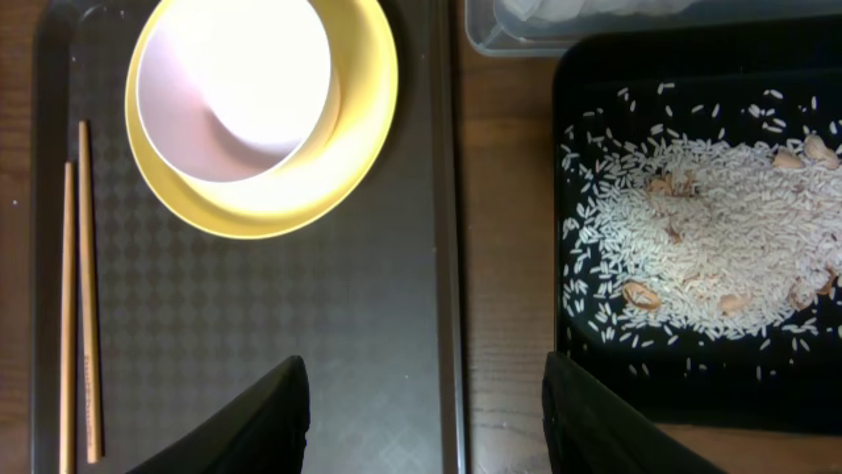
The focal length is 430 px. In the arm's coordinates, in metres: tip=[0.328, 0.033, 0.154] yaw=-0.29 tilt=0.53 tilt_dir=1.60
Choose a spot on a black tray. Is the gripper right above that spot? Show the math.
Black tray: pixel (334, 294)
Going straight down, the gripper lands at: (468, 314)
Error right in the picture ≈ -0.083 m
Error up in the picture ≈ 0.011 m
Picture right, in the arm's axes = (cos(yaw), sin(yaw)) = (cos(-0.29), sin(-0.29)) = (0.958, -0.286)
Picture up, in the arm's axes = (-sin(yaw), cos(yaw)) = (0.286, 0.958)
Move = error right × picture right + error up × picture up = -0.083 × (0.958, -0.286) + 0.011 × (0.286, 0.958) = (-0.076, 0.034) m
New position = tip + move = (0.328, 0.033) + (-0.076, 0.034) = (0.252, 0.067) m
Distance to move = √((-0.076)² + 0.034²) = 0.083 m
Lined up (within 0.02 m)? 0.083 ≥ 0.02, so no
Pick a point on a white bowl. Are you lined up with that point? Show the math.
White bowl: pixel (238, 83)
Going straight down, the gripper lands at: (468, 314)
Error right in the picture ≈ -0.151 m
Error up in the picture ≈ 0.149 m
Picture right, in the arm's axes = (cos(yaw), sin(yaw)) = (cos(-0.29), sin(-0.29)) = (0.958, -0.286)
Picture up, in the arm's axes = (-sin(yaw), cos(yaw)) = (0.286, 0.958)
Move = error right × picture right + error up × picture up = -0.151 × (0.958, -0.286) + 0.149 × (0.286, 0.958) = (-0.102, 0.186) m
New position = tip + move = (0.328, 0.033) + (-0.102, 0.186) = (0.226, 0.219) m
Distance to move = √((-0.102)² + 0.186²) = 0.212 m
Lined up (within 0.02 m)? 0.212 ≥ 0.02, so no
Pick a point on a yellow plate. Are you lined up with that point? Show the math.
Yellow plate: pixel (313, 183)
Going straight down, the gripper lands at: (468, 314)
Error right in the picture ≈ -0.097 m
Error up in the picture ≈ 0.080 m
Picture right, in the arm's axes = (cos(yaw), sin(yaw)) = (cos(-0.29), sin(-0.29)) = (0.958, -0.286)
Picture up, in the arm's axes = (-sin(yaw), cos(yaw)) = (0.286, 0.958)
Move = error right × picture right + error up × picture up = -0.097 × (0.958, -0.286) + 0.080 × (0.286, 0.958) = (-0.070, 0.104) m
New position = tip + move = (0.328, 0.033) + (-0.070, 0.104) = (0.258, 0.137) m
Distance to move = √((-0.070)² + 0.104²) = 0.125 m
Lined up (within 0.02 m)? 0.125 ≥ 0.02, so no
